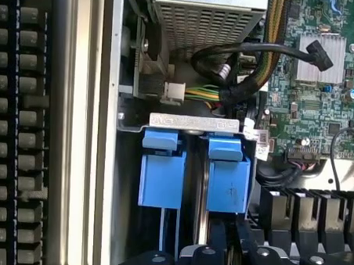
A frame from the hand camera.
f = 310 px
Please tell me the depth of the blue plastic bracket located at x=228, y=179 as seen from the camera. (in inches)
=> Close to 6.0in.
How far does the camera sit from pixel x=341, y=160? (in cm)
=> I'd say 29.8cm.
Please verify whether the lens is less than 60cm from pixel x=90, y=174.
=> Yes.
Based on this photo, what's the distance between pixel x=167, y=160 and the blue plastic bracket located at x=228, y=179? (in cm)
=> Around 3.2cm.
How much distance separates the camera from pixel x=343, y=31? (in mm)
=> Looks like 281mm.
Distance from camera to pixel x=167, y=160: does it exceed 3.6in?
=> Yes.
